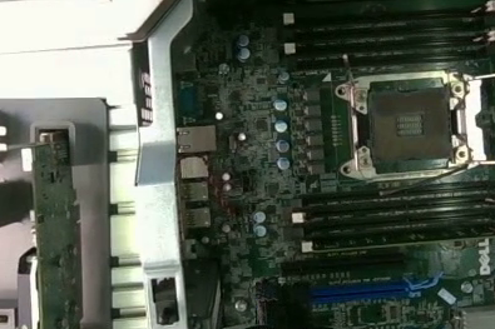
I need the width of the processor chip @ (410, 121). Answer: About 2.2 inches, judging by the image.
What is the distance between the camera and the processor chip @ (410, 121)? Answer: Estimated at 13.8 inches.
